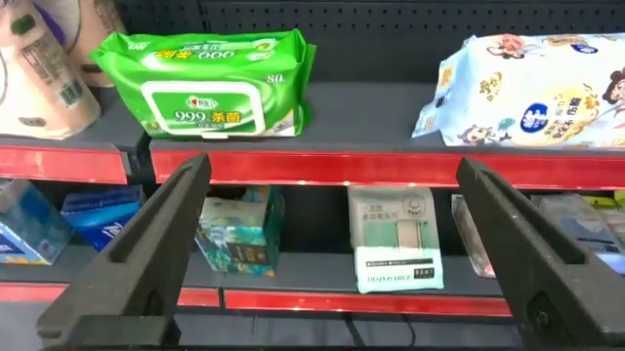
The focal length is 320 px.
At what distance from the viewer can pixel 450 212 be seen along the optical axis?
0.776 metres

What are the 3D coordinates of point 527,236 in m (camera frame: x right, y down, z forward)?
(0.059, 0.016, 0.091)

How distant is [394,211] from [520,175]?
31.2cm

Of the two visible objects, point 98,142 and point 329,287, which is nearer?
point 98,142

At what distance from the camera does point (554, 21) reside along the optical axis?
55.1 centimetres

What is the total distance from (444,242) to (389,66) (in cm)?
44.0

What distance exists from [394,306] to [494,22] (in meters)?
0.559

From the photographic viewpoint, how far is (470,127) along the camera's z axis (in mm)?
340

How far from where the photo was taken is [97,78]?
0.423 meters

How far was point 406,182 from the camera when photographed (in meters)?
0.379

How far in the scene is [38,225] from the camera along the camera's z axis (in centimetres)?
62.5

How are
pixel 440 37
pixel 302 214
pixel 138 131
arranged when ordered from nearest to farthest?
pixel 138 131
pixel 440 37
pixel 302 214

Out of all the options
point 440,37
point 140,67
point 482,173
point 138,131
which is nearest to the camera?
point 482,173

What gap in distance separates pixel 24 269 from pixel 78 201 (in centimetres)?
21.0

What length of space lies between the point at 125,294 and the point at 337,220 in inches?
27.66

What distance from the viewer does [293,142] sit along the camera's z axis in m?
0.367

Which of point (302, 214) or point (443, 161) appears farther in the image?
point (302, 214)

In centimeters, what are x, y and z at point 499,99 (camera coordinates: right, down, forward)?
(17.8, -7.9, 31.4)

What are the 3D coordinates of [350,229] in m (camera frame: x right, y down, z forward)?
(0.080, 0.113, 0.751)

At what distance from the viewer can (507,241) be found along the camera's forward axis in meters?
0.100

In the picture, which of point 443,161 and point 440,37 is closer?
point 443,161

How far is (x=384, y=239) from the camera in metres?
0.652

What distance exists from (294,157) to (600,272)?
1.001 ft
